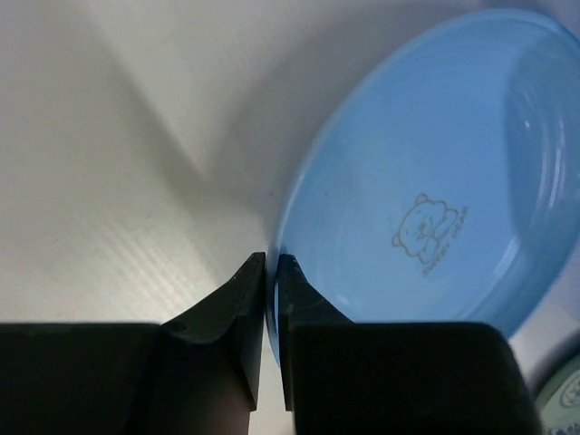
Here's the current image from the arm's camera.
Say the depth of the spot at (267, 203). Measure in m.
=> 0.167
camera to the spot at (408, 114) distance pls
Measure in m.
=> 0.161
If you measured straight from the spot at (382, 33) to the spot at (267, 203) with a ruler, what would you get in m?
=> 0.090
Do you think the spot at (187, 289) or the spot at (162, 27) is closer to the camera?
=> spot at (162, 27)
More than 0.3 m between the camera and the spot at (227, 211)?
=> No.
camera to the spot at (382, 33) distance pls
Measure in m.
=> 0.152
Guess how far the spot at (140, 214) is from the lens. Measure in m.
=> 0.152
